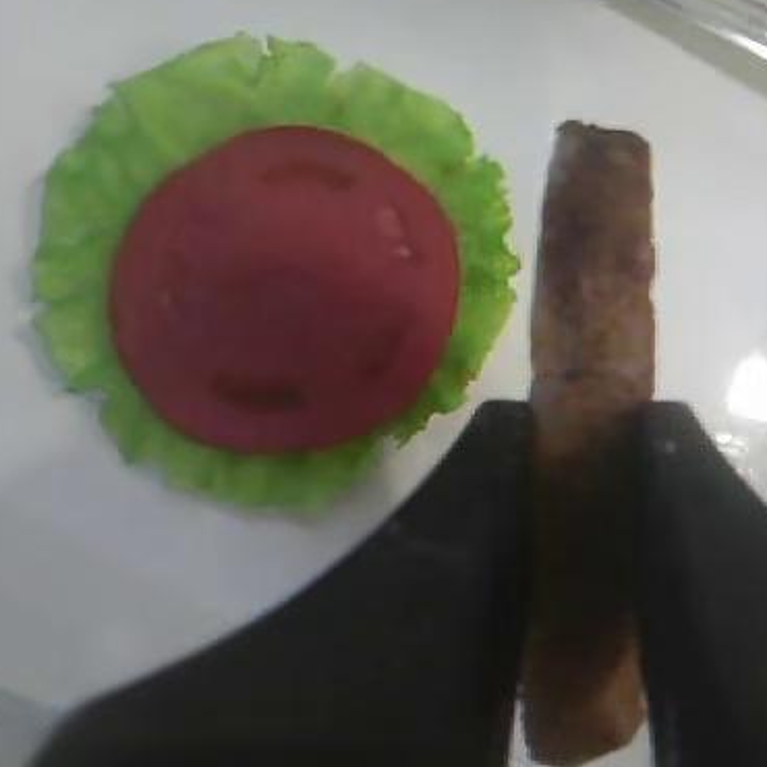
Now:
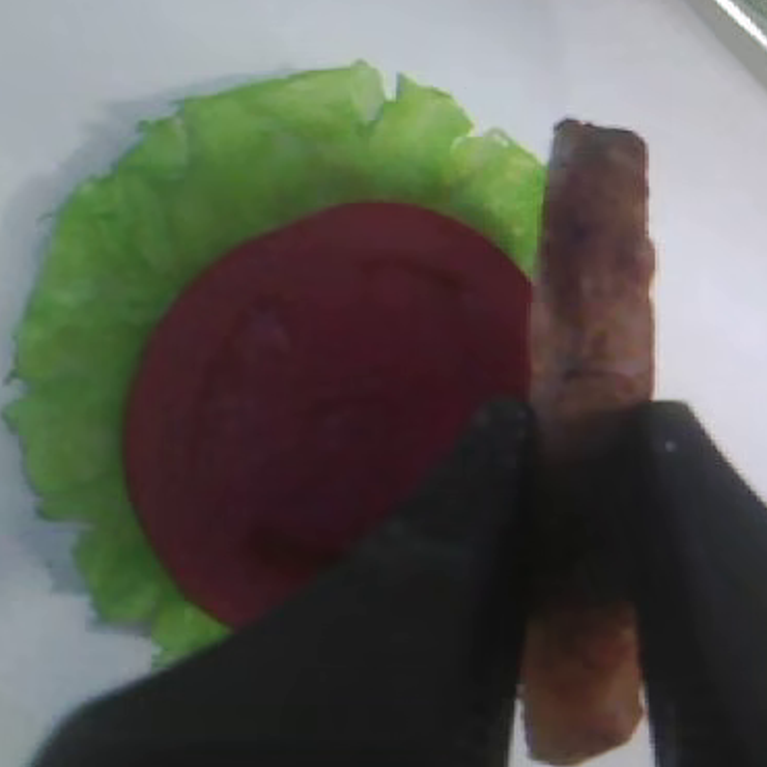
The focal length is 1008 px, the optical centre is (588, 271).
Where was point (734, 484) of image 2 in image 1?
on the gripper
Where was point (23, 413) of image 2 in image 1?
[47, 322]
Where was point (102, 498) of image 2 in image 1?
[109, 374]
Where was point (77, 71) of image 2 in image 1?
[50, 87]
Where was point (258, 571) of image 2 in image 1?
[222, 405]
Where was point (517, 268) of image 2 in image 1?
[387, 159]
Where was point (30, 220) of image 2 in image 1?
[35, 196]
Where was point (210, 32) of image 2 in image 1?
[139, 41]
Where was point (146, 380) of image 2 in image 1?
[120, 281]
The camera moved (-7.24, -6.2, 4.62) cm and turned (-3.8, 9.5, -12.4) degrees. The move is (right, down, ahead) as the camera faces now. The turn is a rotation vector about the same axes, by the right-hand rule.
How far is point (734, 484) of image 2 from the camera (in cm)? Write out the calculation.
Match in image 1: it moves with the camera, so can't triangulate
Depth ≈ 9.6 cm
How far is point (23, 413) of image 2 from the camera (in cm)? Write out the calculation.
Match in image 1: (47, 322)
Lens distortion: small
Without the rotation = (47, 322) rotated by (3.8, -9.5, 12.4) degrees = (-183, 107)
Parallax in y = 107 − 413 = -306 px
Pixels from centre = 107 − 271 = -164 px
Depth = (focal length × move down − pixels from centre × move ahead) ÷ parallax = (1008 × (-6.2) − (-164) × 4.62) ÷ (-306) = (-6249.6 − (-757.68)) ÷ (-306) = -5491.92 ÷ (-306) = 17.9 cm
